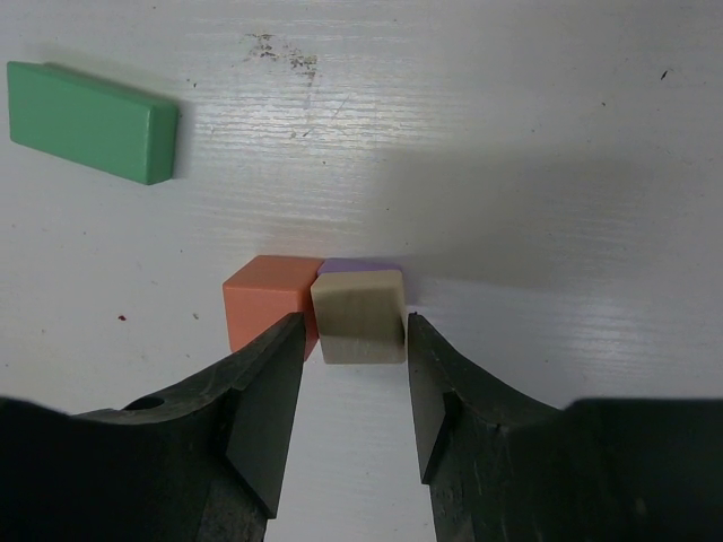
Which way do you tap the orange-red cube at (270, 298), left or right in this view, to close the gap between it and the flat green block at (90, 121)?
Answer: left
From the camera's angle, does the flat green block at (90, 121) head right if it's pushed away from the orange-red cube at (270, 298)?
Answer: no
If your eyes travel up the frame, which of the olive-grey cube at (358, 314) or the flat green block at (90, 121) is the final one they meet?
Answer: the flat green block
